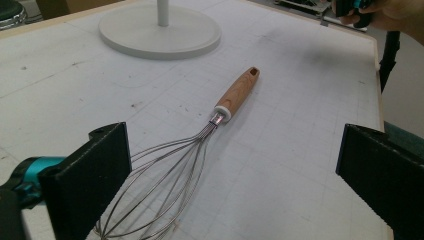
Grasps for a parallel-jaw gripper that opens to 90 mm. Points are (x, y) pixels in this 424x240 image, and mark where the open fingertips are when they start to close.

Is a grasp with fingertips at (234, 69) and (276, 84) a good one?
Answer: No

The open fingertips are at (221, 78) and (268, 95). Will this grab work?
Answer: Yes

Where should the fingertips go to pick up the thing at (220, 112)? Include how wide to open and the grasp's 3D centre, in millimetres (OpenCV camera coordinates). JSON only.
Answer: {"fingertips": [[222, 88], [255, 101]], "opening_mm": 44, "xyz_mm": [33, -31, 270]}

